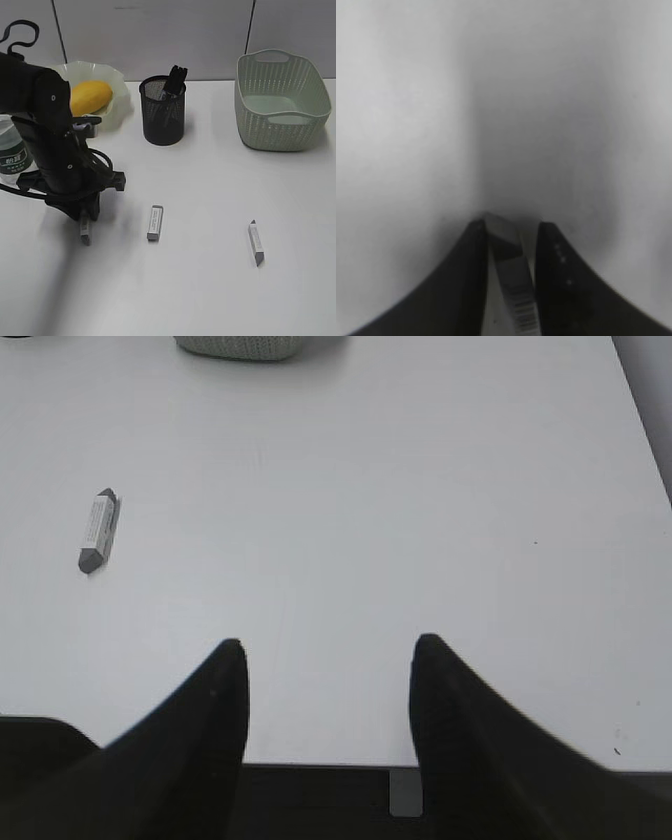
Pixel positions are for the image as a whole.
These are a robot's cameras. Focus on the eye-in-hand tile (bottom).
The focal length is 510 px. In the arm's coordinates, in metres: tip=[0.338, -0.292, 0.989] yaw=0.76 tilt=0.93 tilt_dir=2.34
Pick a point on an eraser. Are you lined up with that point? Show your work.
Eraser: pixel (98, 531)
Where the gripper would land if lowered straight down: (331, 786)
Error right in the image ≈ -0.159 m
Error up in the image ≈ 0.164 m
Image right, in the arm's axes = (cos(yaw), sin(yaw)) = (cos(0.76), sin(0.76)) = (0.725, 0.689)
Image up, in the arm's axes = (-sin(yaw), cos(yaw)) = (-0.689, 0.725)
Move = error right × image right + error up × image up = -0.159 × (0.725, 0.689) + 0.164 × (-0.689, 0.725) = (-0.228, 0.009) m
Target = tip + move = (0.338, -0.292) + (-0.228, 0.009) = (0.110, -0.283) m
Distance to move = √((-0.228)² + 0.009²) = 0.228 m
Lined up (within 0.02 m)? 0.228 ≥ 0.02, so no
